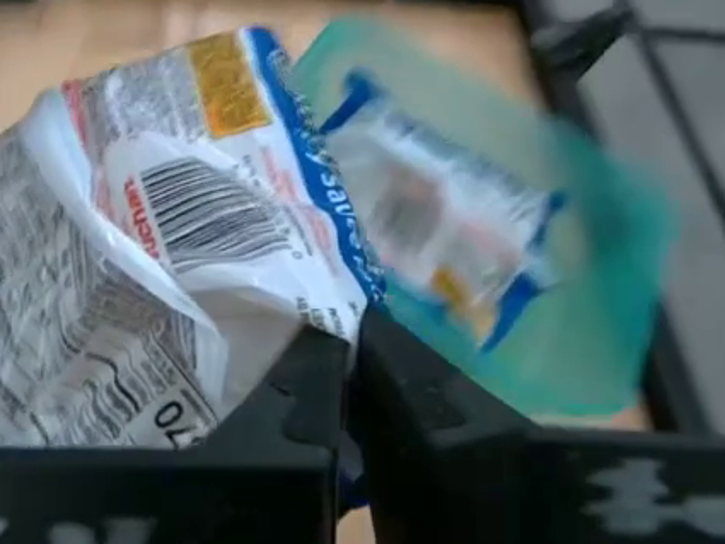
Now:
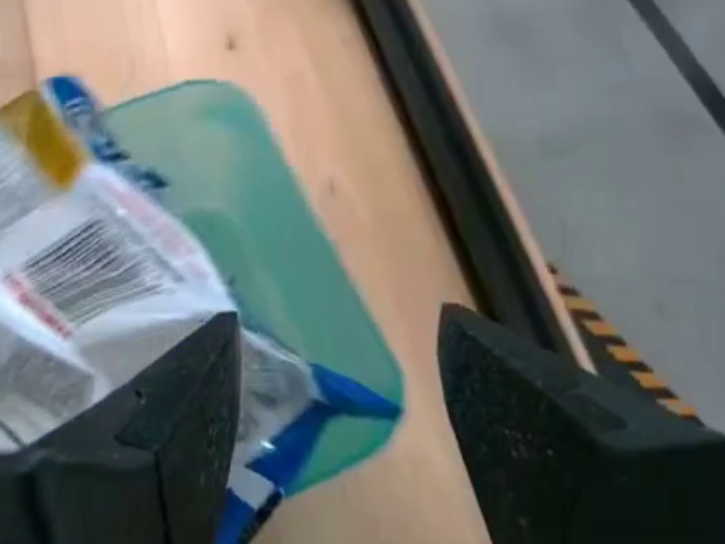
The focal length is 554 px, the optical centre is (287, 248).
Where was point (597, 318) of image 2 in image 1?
hidden
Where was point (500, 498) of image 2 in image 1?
on the gripper
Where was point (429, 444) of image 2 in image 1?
hidden
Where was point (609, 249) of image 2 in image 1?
hidden
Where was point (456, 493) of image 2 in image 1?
hidden
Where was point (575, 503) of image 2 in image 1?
on the gripper
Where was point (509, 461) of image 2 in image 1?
on the gripper
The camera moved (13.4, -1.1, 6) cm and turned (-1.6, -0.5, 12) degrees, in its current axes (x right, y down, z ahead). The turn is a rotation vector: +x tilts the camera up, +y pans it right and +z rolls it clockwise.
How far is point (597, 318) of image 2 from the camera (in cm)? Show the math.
Same point in image 1: hidden, so can't triangulate
Depth by eye ≈ 109.3 cm
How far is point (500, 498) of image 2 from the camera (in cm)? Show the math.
Same point in image 1: it moves with the camera, so can't triangulate
Depth by eye ≈ 8.1 cm
